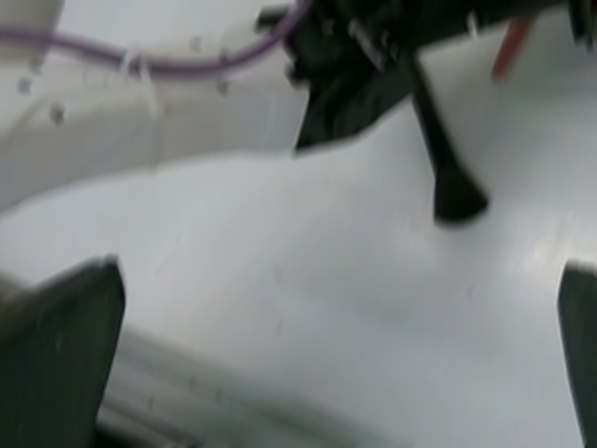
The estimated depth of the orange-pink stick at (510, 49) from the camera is 0.53 m.
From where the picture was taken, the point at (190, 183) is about 0.70 m away.
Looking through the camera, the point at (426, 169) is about 0.56 m away.
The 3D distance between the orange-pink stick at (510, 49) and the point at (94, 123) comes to 0.29 m.
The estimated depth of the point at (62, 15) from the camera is 0.87 m.
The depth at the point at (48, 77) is 0.38 m.
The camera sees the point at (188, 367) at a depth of 0.66 m.
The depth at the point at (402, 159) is 0.57 m.
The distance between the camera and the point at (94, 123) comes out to 0.38 m.
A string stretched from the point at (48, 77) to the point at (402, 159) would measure 0.27 m.
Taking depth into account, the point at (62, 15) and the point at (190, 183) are 0.30 m apart.
